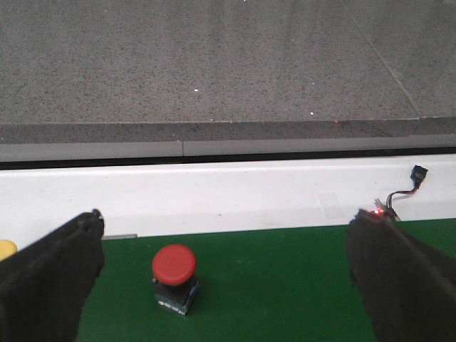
The estimated depth of the yellow button at pixel [8, 247] from the camera is 386mm.
Measured across, the red button at pixel [174, 261] comes to 37mm.
